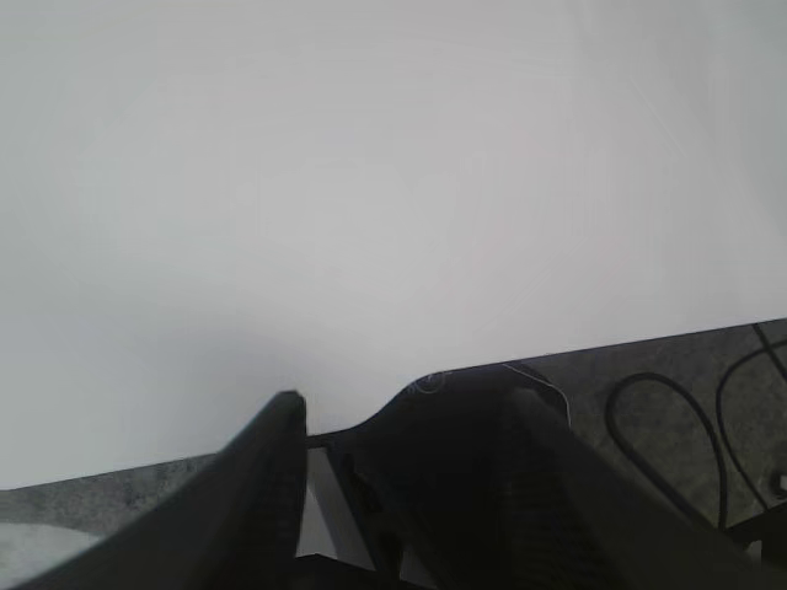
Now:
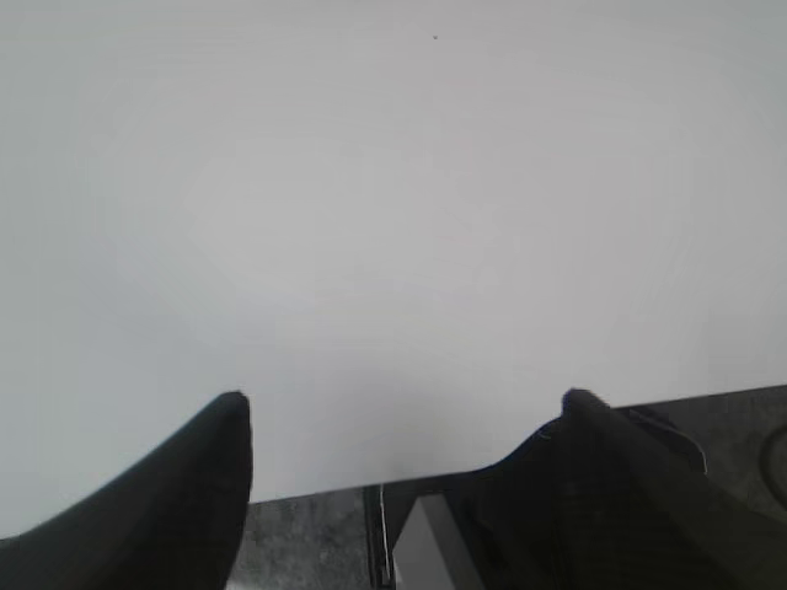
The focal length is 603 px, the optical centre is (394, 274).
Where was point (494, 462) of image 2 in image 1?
[368, 417]
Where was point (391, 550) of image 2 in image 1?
hidden
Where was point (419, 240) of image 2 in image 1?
[294, 190]
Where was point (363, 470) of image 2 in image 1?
[230, 430]
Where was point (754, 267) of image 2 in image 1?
[616, 228]
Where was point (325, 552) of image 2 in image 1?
hidden
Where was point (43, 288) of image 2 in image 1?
out of view
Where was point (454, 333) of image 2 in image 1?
[329, 289]
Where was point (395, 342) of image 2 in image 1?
[266, 297]
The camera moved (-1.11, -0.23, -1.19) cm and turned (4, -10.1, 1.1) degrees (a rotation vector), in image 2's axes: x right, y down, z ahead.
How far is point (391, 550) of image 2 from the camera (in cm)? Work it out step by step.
Same point in image 1: hidden, so can't triangulate
Depth ~ 106.3 cm
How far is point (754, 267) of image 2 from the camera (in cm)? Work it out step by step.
Same point in image 1: (616, 228)
Lens distortion: small
Without the rotation = (616, 228) rotated by (-4, 10.1, -1.1) degrees = (745, 262)
Parallax in x = 745 - 754 = -9 px, too small to triangulate
Depth ~ 37.4 cm
